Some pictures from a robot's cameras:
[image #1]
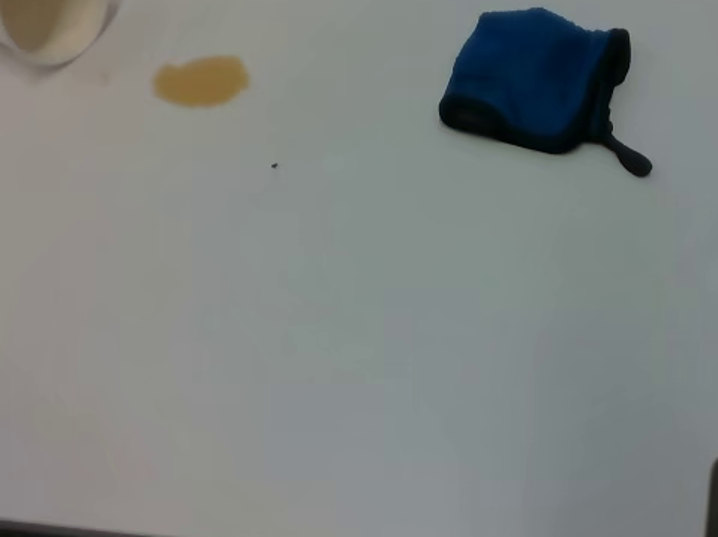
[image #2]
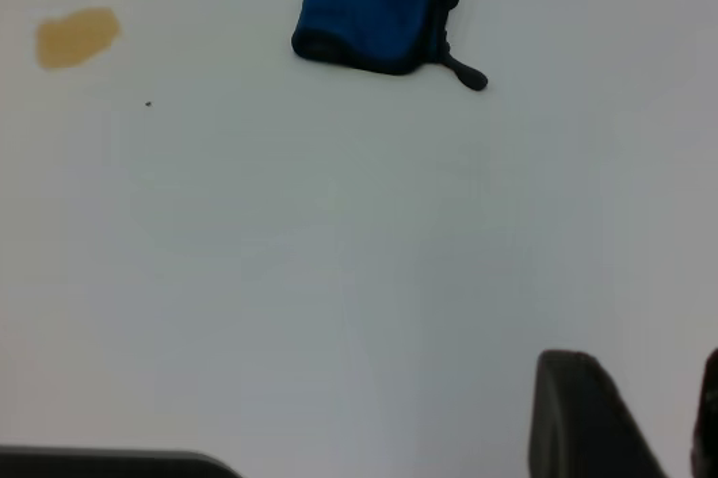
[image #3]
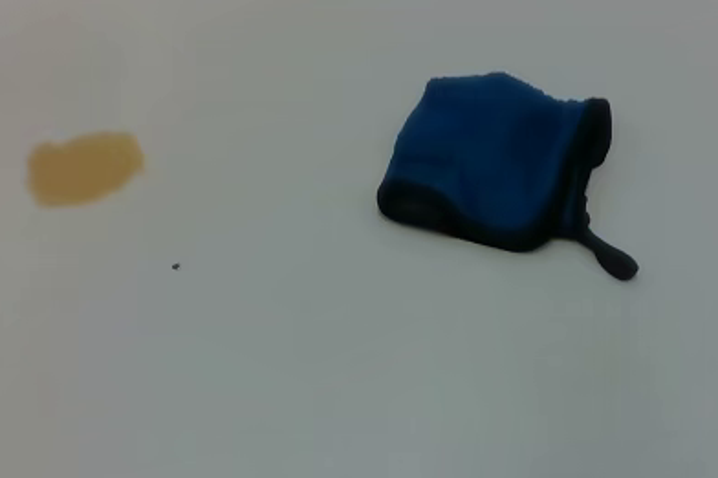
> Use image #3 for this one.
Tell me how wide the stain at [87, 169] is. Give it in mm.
Around 65 millimetres.
